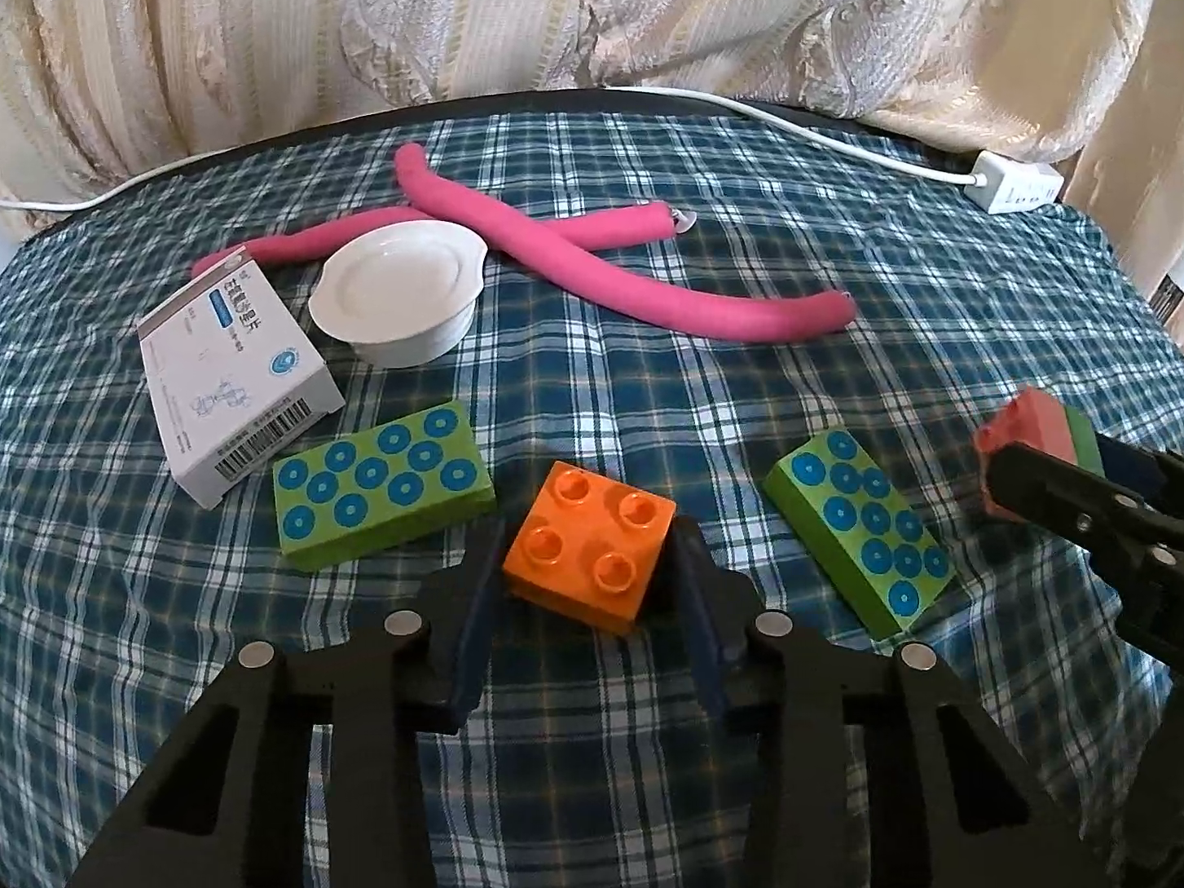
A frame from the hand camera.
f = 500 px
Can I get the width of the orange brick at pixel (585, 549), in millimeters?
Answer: Approximately 31 millimeters.
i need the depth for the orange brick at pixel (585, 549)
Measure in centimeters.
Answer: That's 10.8 centimeters.
